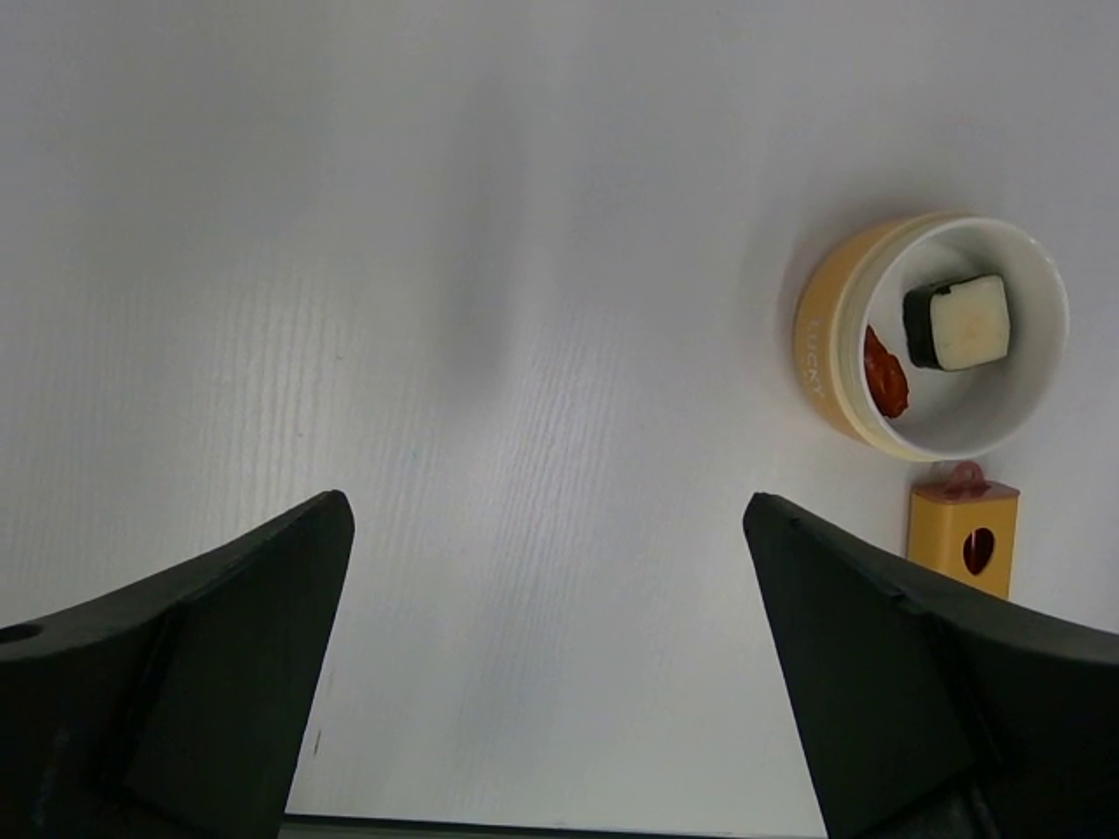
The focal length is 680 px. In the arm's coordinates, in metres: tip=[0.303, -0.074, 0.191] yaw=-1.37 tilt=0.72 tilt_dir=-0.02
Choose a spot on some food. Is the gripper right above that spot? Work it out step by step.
Food: pixel (957, 318)
Spot straight below the gripper: (485, 404)
Gap right in the picture ≈ 0.221 m
Gap up in the picture ≈ 0.045 m
Picture right, in the arm's axes = (cos(yaw), sin(yaw)) = (cos(-1.37), sin(-1.37)) = (0.199, -0.980)
Picture up, in the arm's axes = (-sin(yaw), cos(yaw)) = (0.980, 0.199)
Move = gap right × picture right + gap up × picture up = 0.221 × (0.199, -0.980) + 0.045 × (0.980, 0.199) = (0.088, -0.208) m
New position = tip + move = (0.303, -0.074) + (0.088, -0.208) = (0.391, -0.282) m
Length of the move = √(0.088² + (-0.208)²) = 0.226 m
Lined up (within 0.02 m)? 0.226 ≥ 0.02, so no
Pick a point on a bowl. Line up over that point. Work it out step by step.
Bowl: pixel (962, 411)
Spot straight below the gripper: (485, 404)
Gap right in the picture ≈ 0.238 m
Gap up in the picture ≈ -0.002 m
Picture right, in the arm's axes = (cos(yaw), sin(yaw)) = (cos(-1.37), sin(-1.37)) = (0.199, -0.980)
Picture up, in the arm's axes = (-sin(yaw), cos(yaw)) = (0.980, 0.199)
Move = gap right × picture right + gap up × picture up = 0.238 × (0.199, -0.980) + (-0.002) × (0.980, 0.199) = (0.045, -0.234) m
New position = tip + move = (0.303, -0.074) + (0.045, -0.234) = (0.348, -0.308) m
Length of the move = √(0.045² + (-0.234)²) = 0.238 m
Lined up before moving (within 0.02 m)? 0.238 ≥ 0.02, so no
